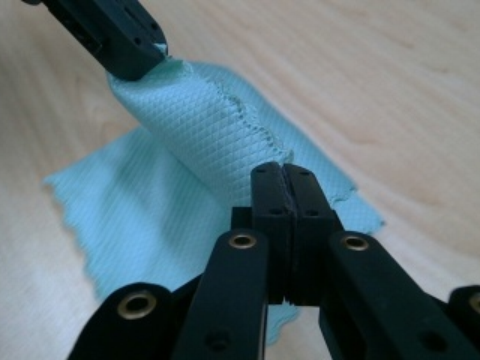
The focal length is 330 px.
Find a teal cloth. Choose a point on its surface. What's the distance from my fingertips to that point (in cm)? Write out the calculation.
Where the fingertips would meet: at (278, 198), depth ≈ 11.2 cm
Teal cloth: at (149, 195), depth ≈ 17.3 cm
Ahead = object depth − fingertip depth = 17.3 − 11.2 = 6.1 cm
Right of the fingertips ≈ -6.4 cm
Down from the fingertips ≈ 0.2 cm
Total distance = √(ahead² + right² + down²) = √(6.1² + (-6.4)² + 0.2²) = 8.8 cm
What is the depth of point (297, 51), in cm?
24.2
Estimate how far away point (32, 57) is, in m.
0.22
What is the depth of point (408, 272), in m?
0.16
